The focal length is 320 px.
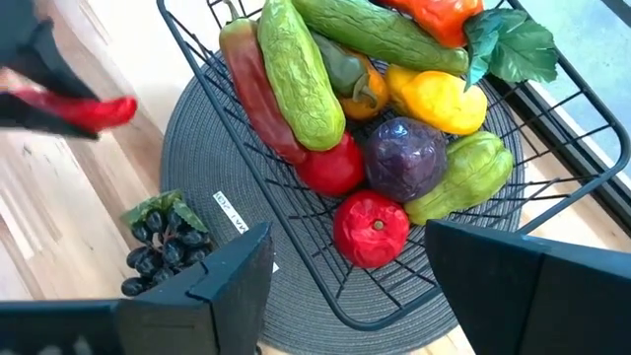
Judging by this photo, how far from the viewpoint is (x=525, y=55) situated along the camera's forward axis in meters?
0.221

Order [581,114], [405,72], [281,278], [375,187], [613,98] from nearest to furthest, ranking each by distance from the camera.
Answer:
1. [375,187]
2. [405,72]
3. [281,278]
4. [581,114]
5. [613,98]

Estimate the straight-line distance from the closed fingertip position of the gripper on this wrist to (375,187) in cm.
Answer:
15.2

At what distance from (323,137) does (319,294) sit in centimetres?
16.1

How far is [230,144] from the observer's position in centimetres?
33.8

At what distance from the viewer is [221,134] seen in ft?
1.117

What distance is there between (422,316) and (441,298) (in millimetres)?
25

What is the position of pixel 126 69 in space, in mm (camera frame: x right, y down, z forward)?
(-219, -123, 356)

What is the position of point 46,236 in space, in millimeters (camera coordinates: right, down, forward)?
(-277, 58, 318)

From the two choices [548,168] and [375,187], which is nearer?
[375,187]

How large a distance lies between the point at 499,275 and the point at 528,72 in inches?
8.21

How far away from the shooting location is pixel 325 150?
10.36 inches

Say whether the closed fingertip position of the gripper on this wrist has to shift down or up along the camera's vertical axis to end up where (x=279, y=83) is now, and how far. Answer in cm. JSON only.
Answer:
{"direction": "up", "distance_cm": 9.0}

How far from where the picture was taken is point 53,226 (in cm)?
32.0

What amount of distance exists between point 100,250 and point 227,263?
32.0 cm

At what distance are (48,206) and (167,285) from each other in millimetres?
362

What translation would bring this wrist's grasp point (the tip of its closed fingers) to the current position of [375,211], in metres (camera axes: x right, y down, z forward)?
(0.033, 0.008, 0.152)

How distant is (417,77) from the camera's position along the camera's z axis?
0.274 m

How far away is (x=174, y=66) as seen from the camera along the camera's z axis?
0.357 m

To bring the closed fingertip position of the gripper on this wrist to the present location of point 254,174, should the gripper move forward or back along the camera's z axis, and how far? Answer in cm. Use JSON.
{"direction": "forward", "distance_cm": 9.2}

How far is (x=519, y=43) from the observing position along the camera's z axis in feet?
0.724

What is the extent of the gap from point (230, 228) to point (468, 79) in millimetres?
246

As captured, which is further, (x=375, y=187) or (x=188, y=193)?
(x=188, y=193)

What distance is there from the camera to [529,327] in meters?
0.062

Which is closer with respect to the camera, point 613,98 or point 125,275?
point 125,275

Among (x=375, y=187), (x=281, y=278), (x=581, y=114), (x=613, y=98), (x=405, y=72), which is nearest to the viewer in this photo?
(x=375, y=187)

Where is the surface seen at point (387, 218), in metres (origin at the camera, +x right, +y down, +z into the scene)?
(0.054, 0.032, 0.261)
